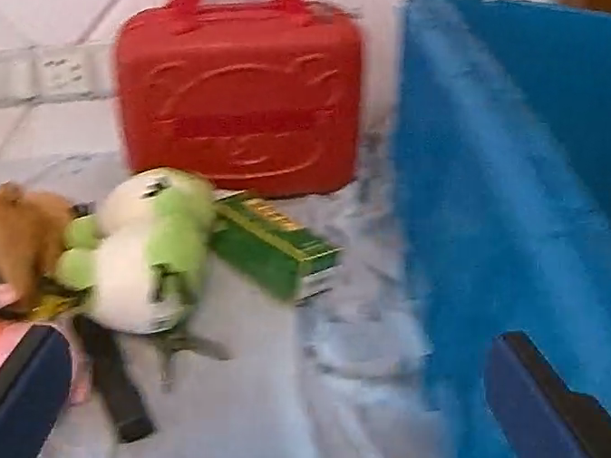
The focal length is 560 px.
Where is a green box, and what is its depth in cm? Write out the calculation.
Pixel: (257, 238)
Edges: (250, 277), (289, 217)
Apparent size = √((289 − 250)² + (277 − 217)²) = 72 px
Physical size ≈ 7.7 cm
Depth = focal length × physical size ÷ apparent size = 560 × 7.7 ÷ 72 = 59.9 cm
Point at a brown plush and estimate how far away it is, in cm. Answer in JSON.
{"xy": [14, 230], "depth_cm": 49.0}
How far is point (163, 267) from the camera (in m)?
0.459
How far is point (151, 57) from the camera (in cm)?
58.7
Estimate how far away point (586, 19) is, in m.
0.521
